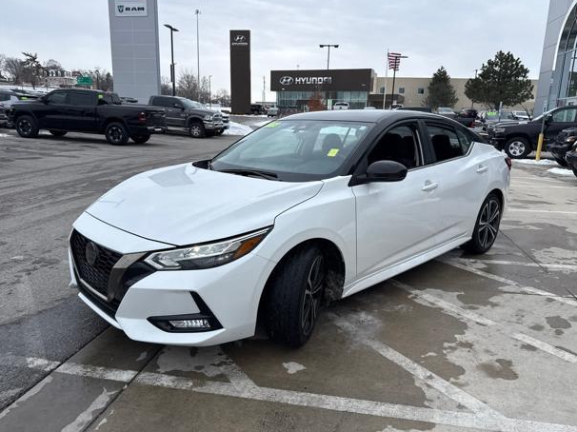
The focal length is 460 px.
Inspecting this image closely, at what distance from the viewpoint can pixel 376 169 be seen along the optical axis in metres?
3.28

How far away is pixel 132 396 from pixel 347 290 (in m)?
1.59

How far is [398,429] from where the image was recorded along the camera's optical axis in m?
2.40

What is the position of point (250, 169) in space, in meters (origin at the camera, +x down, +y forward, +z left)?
(-0.36, 3.61, 0.29)

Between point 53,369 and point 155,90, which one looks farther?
point 155,90

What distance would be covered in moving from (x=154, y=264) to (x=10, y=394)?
1.11m

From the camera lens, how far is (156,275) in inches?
99.4

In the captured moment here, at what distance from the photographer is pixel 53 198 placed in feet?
25.2

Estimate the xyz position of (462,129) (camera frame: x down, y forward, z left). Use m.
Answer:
(-0.93, 5.01, -1.88)

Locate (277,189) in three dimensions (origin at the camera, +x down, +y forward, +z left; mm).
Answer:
(-171, 3037, 71)

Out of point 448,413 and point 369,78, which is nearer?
point 448,413

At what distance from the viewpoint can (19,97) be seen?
23.0 metres

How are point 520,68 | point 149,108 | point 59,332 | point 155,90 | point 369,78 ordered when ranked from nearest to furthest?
1. point 59,332
2. point 149,108
3. point 155,90
4. point 520,68
5. point 369,78

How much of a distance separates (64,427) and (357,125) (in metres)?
2.92

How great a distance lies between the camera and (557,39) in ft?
99.2

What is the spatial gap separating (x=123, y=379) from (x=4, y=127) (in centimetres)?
2183

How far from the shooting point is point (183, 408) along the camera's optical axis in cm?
254

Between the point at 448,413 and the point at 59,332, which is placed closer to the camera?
the point at 448,413

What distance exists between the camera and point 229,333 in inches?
104

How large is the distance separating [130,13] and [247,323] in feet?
122

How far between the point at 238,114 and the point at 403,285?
212 ft

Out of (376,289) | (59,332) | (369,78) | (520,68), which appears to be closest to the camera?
(59,332)

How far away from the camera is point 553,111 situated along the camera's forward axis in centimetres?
1655
